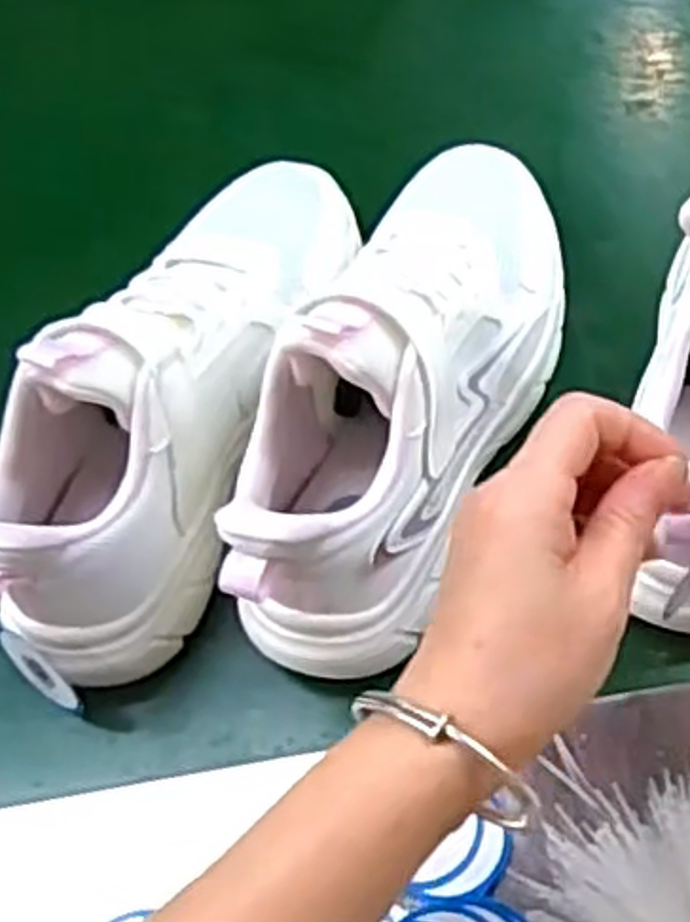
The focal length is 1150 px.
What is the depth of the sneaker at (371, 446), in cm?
51.1
